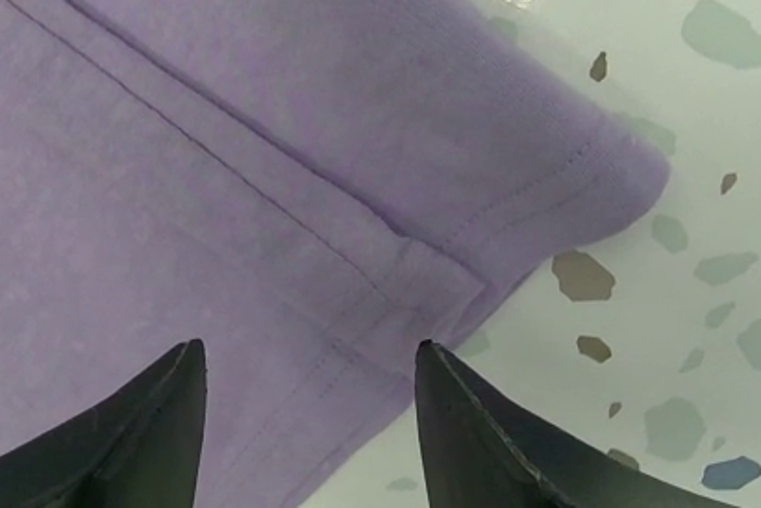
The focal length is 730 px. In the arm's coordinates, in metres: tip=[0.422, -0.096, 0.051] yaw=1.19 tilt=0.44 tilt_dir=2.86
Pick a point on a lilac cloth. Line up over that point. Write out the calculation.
Lilac cloth: at (80, 93)
Spot straight below the gripper: (317, 274)
Error right in the image ≈ -0.055 m
Error up in the image ≈ 0.046 m
Image right, in the arm's axes = (cos(yaw), sin(yaw)) = (cos(1.19), sin(1.19)) = (0.372, 0.928)
Image up, in the arm's axes = (-sin(yaw), cos(yaw)) = (-0.928, 0.372)
Move = error right × image right + error up × image up = -0.055 × (0.372, 0.928) + 0.046 × (-0.928, 0.372) = (-0.063, -0.034) m
New position = tip + move = (0.422, -0.096) + (-0.063, -0.034) = (0.359, -0.130) m
Distance to move = √((-0.063)² + (-0.034)²) = 0.072 m
Already lined up (within 0.02 m)? 0.072 ≥ 0.02, so no
